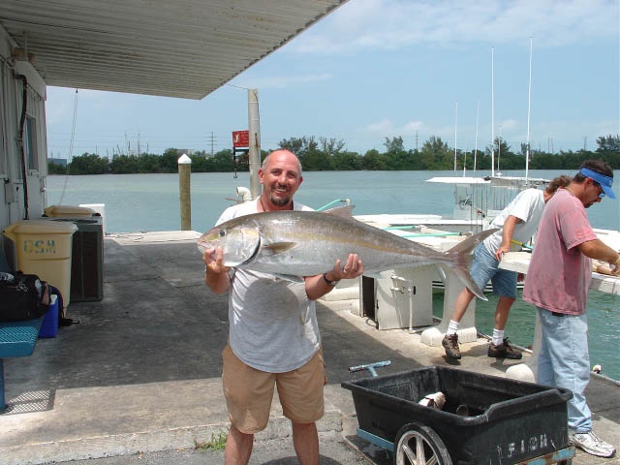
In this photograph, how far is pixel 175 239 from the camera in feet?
48.2

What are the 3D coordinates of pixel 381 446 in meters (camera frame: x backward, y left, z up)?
(-3.60, -0.44, -1.31)

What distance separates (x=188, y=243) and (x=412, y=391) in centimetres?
1068

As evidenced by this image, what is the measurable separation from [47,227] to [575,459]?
5.38m

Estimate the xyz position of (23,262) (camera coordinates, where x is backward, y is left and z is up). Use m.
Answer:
(-6.20, 3.02, -0.31)

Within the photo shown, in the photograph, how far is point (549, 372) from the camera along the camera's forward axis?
4164mm

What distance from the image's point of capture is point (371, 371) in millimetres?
4141

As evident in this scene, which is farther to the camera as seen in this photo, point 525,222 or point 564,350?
point 525,222

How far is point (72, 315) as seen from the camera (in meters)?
6.84

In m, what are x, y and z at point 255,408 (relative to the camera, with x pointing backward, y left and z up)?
(-2.97, 0.28, -0.89)

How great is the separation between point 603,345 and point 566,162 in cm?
4402

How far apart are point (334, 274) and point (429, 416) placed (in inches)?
40.4

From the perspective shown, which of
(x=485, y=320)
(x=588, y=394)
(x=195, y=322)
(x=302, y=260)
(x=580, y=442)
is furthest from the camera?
(x=485, y=320)

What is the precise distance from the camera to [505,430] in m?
3.16

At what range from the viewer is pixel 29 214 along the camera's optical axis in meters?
8.96

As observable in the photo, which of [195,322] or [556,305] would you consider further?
[195,322]

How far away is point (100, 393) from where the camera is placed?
449cm

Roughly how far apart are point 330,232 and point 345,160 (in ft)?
214

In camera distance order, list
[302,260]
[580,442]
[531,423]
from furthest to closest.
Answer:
[580,442], [531,423], [302,260]

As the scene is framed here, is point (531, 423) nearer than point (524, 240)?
Yes

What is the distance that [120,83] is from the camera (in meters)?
12.1

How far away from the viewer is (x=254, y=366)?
2947 millimetres

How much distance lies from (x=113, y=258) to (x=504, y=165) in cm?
4755
